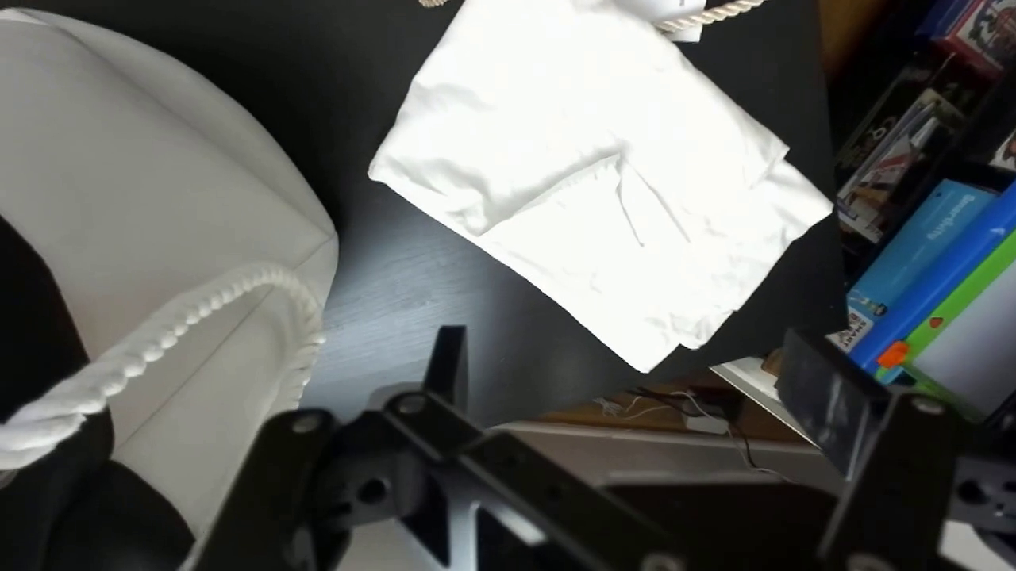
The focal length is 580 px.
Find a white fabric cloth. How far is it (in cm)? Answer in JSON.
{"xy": [576, 151], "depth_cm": 53.2}
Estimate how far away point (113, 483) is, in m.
0.248
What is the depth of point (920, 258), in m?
0.699
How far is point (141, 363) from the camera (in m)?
0.224
